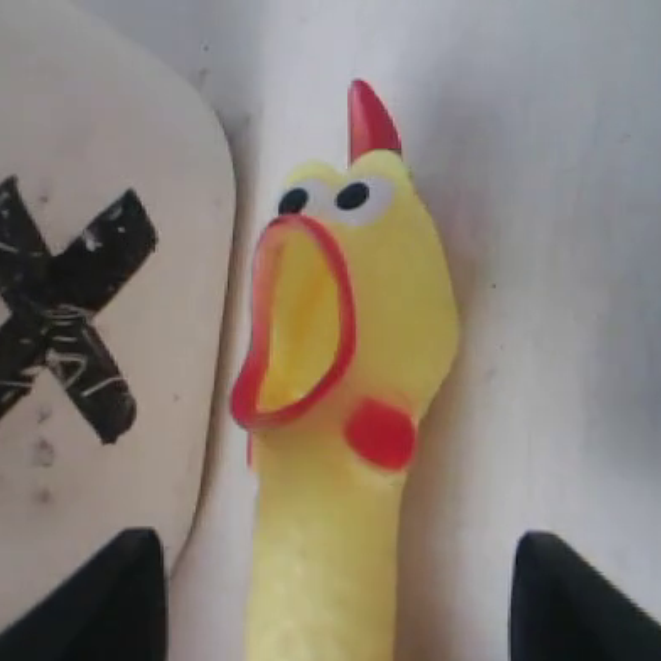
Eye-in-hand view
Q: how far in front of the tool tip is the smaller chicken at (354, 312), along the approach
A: 1.2in
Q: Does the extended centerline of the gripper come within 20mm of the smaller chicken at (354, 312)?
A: no
